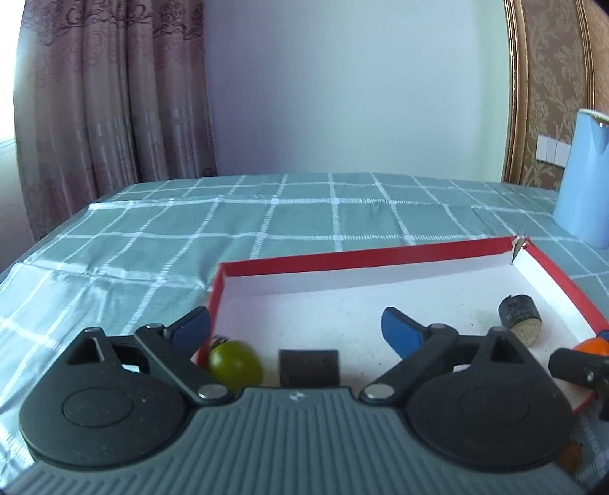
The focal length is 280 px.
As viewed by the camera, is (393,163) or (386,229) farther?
(393,163)

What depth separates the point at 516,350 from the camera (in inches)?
2.52

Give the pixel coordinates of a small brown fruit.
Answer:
(571, 455)

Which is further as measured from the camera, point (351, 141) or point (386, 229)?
point (351, 141)

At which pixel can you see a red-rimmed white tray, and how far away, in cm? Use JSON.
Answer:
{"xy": [365, 259], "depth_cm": 24.2}

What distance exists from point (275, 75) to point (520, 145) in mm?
960

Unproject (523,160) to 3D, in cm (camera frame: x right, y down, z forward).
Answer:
(79.7, -28.1, 73.1)

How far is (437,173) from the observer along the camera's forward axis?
0.974 m

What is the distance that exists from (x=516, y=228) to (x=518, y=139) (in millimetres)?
637

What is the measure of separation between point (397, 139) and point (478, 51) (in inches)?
19.58

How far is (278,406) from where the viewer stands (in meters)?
0.055

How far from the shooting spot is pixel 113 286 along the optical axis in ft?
0.824

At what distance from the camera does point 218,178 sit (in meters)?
0.578

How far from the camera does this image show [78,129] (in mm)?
597

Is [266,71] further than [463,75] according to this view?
Yes

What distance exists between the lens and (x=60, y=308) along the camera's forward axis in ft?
0.704

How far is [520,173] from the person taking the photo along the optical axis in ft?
2.464

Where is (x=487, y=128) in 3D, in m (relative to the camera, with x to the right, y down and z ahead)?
(0.707, -0.414, 0.814)

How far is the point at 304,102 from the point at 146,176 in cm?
65.9

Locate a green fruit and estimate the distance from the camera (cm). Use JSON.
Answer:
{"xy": [235, 364], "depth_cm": 14.6}
